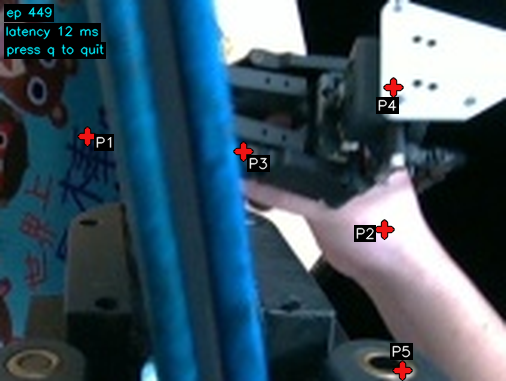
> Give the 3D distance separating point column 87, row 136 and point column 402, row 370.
10.1 inches
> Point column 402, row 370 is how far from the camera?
3.1 inches
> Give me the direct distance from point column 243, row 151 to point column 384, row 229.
4.1 inches
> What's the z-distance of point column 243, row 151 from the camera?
12.9 inches
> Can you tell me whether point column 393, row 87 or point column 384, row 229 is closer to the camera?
point column 393, row 87
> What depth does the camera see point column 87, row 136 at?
12.3 inches
